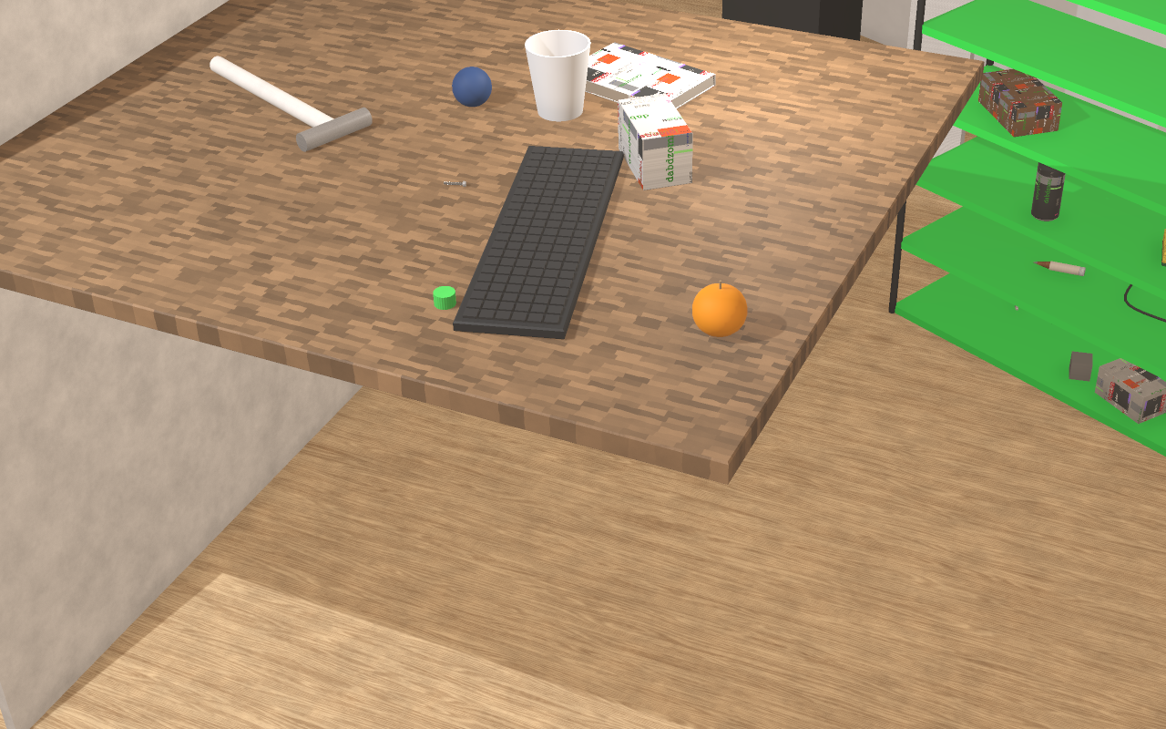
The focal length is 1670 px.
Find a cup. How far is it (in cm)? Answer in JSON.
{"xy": [558, 72], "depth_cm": 229.0}
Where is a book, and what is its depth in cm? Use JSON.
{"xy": [643, 76], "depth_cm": 241.3}
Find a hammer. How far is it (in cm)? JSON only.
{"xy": [295, 107], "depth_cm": 235.4}
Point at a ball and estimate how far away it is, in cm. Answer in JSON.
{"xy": [472, 87], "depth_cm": 235.0}
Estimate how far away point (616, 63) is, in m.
2.451
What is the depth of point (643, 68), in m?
2.433
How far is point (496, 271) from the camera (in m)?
1.998
